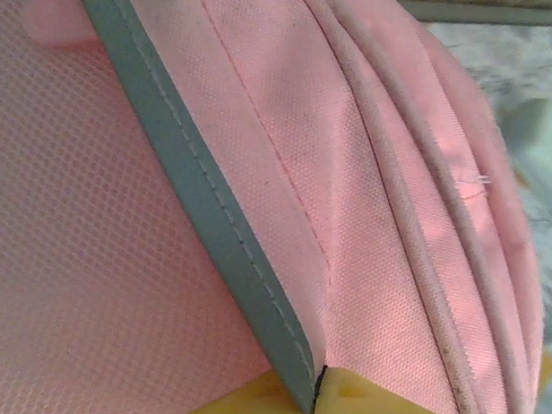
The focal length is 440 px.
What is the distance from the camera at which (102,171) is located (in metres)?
0.094

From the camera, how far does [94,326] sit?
0.095 metres

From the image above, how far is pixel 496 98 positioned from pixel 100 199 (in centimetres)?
49.0

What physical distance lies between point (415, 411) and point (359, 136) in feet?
0.261

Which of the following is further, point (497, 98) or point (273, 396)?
point (497, 98)

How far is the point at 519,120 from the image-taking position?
0.452m

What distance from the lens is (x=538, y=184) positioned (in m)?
0.465

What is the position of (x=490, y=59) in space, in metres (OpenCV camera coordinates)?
(0.241, -0.166, 0.488)

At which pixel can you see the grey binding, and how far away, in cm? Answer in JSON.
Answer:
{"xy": [207, 207], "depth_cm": 7.9}

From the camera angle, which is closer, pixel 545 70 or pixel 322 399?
pixel 322 399

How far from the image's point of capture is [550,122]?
43.8 centimetres

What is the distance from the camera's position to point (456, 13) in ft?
1.579

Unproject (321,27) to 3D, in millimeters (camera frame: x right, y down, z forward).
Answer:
(13, -52, 130)

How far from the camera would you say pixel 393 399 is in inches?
2.87

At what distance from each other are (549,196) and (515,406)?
0.406 m

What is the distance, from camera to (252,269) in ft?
0.256

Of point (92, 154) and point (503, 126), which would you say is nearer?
point (92, 154)
